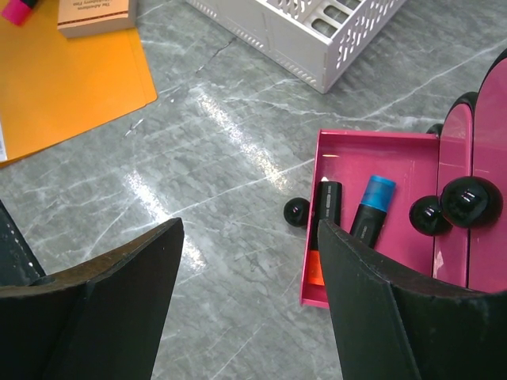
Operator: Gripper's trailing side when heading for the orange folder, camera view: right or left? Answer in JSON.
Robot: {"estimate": "right"}
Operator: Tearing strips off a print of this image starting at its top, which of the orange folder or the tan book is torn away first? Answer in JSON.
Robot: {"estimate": "the tan book"}
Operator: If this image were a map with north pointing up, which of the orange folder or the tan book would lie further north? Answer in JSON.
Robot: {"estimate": "the tan book"}
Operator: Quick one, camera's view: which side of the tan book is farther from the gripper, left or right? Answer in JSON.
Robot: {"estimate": "left"}
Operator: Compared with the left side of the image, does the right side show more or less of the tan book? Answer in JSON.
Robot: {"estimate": "less"}
